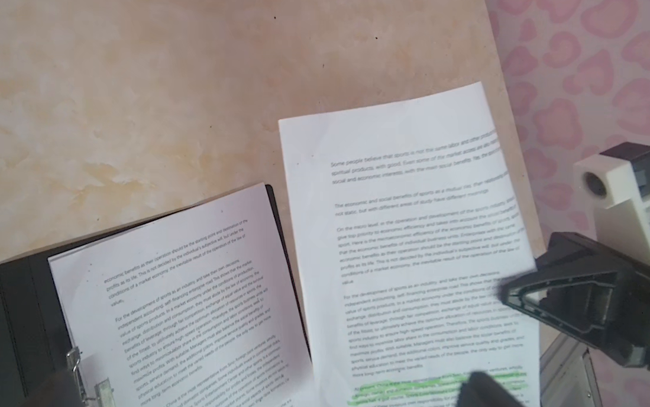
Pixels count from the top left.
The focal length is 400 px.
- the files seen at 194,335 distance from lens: 36 cm.
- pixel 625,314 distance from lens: 34 cm.
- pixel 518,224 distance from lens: 35 cm.
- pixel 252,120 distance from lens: 42 cm.
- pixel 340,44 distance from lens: 51 cm.
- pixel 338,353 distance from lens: 34 cm.
